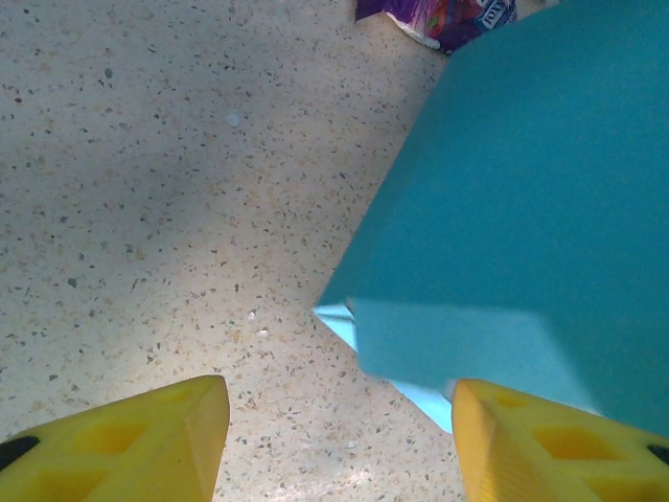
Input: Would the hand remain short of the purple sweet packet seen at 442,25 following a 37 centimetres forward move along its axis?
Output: Nope.
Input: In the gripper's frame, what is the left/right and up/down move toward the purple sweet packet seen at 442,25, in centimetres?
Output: Right by 7.6 centimetres; up by 8.6 centimetres.
